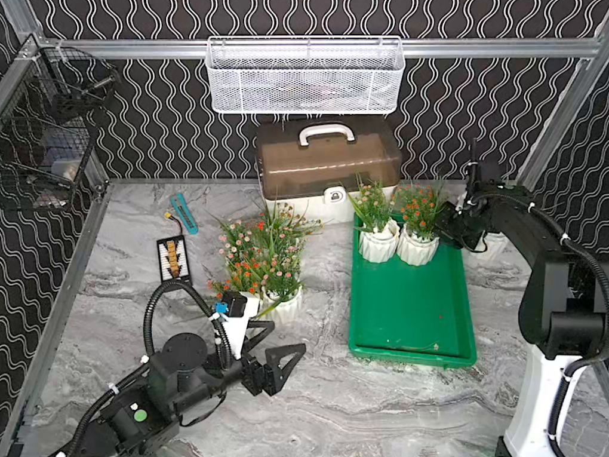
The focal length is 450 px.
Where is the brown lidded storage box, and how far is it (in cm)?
(314, 164), 96.8 cm
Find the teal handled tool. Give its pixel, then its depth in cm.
(191, 222), 112.8 cm
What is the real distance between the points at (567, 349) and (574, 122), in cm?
69.2
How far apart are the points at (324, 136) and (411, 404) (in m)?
0.600
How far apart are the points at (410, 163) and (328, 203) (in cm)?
33.9
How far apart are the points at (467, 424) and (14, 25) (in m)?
1.173
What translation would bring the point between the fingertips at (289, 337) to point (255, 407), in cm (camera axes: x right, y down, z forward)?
-6.4, 16.7, 13.2
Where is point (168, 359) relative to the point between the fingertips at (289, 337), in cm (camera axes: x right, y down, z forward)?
-15.0, -1.3, -16.7
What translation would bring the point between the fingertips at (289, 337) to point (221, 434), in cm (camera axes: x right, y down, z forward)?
-12.6, 20.7, 10.6
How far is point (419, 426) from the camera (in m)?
0.835
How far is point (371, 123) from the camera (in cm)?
105.8
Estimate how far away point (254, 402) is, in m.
0.860
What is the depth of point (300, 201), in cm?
100.2
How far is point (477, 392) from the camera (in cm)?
87.0
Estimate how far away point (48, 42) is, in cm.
92.9
